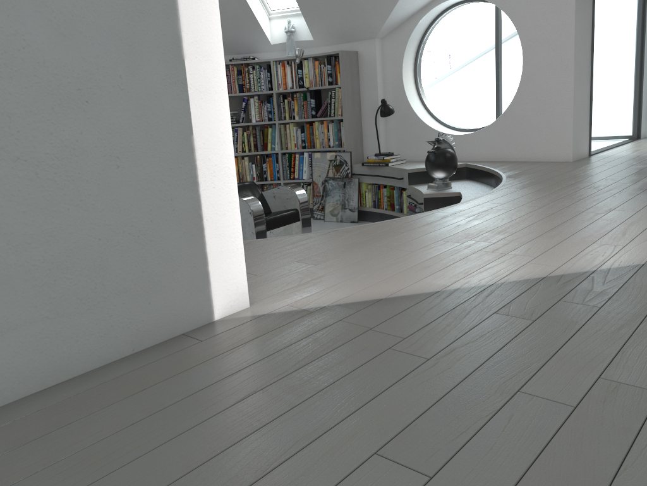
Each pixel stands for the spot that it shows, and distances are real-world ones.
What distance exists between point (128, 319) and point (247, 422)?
60cm

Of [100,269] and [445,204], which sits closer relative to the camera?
[100,269]

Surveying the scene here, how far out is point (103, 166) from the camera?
158 cm

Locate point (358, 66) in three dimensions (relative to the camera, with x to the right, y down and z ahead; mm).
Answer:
(435, -1973, 6942)

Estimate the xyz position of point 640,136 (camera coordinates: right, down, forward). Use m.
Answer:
(4.29, -1.21, 7.56)

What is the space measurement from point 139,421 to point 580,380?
1.06 m

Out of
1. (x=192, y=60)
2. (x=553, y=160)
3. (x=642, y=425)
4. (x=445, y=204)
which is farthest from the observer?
(x=553, y=160)

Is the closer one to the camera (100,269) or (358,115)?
(100,269)

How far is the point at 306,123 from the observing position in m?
7.17

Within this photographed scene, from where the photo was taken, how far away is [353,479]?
41.4 inches

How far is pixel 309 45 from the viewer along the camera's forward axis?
7.19m

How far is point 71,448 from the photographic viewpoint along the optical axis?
1.22 meters

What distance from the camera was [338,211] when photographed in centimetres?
696

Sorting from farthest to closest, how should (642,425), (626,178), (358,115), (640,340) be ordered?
(358,115)
(626,178)
(640,340)
(642,425)

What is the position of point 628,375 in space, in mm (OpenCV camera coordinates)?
(740, 362, 1360)

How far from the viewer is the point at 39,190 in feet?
4.79

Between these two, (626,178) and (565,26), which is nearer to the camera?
(626,178)

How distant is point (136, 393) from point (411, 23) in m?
5.95

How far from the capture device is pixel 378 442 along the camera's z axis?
116cm

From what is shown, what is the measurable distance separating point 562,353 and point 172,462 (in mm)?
1023

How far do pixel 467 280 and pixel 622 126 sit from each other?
2865cm

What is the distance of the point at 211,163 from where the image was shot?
1.87 meters

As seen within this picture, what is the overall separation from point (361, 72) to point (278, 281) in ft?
16.8
